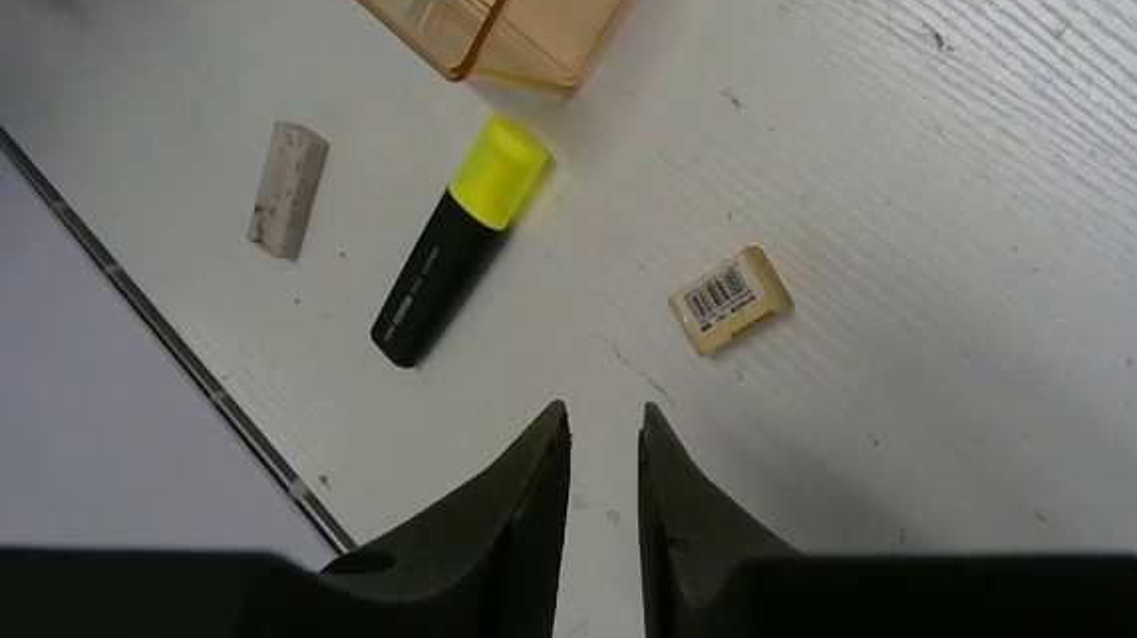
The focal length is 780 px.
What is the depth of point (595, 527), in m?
0.288
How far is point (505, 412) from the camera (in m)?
0.299
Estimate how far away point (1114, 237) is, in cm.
20.6
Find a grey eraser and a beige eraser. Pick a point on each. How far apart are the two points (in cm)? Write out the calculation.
Grey eraser: at (299, 152), depth ≈ 31.5 cm
Beige eraser: at (740, 293), depth ≈ 23.9 cm
Difference in the image plane ≈ 18.0 cm
Depth difference = 31.5 − 23.9 = 7.6 cm
Distance = √(difference in the image plane² + depth difference²) = √(18.0² + 7.6²) = 19.5 cm
